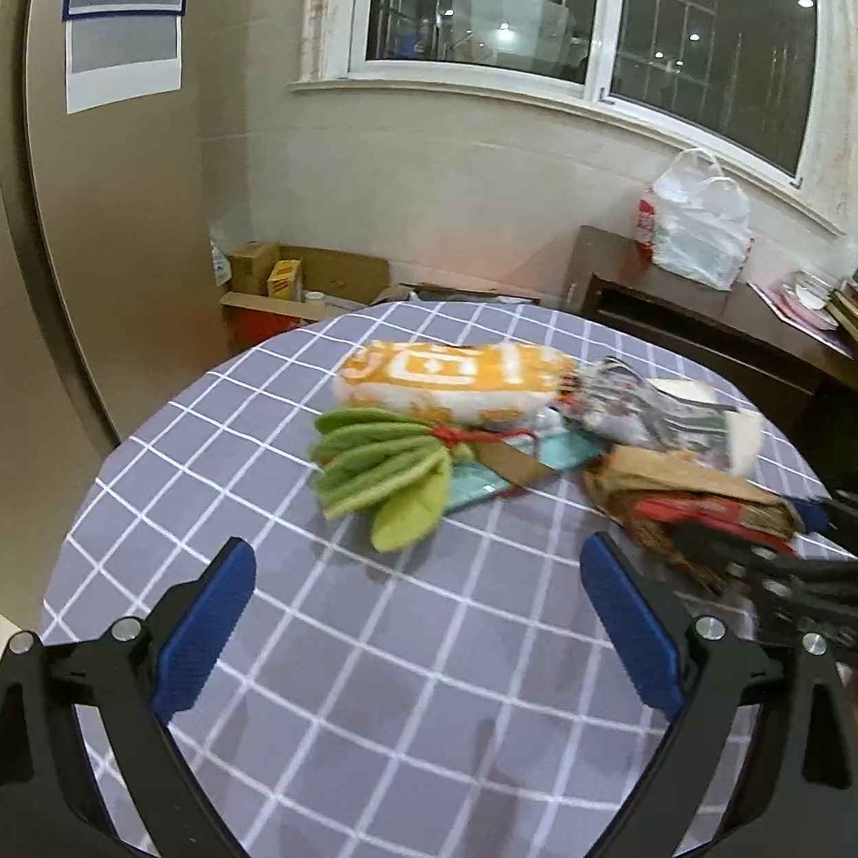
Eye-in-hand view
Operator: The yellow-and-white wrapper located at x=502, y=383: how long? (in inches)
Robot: I'd say 4.7 inches.
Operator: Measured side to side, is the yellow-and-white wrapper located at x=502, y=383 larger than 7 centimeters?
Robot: No.
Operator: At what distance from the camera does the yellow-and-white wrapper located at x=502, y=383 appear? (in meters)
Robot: I'd say 0.206 meters.
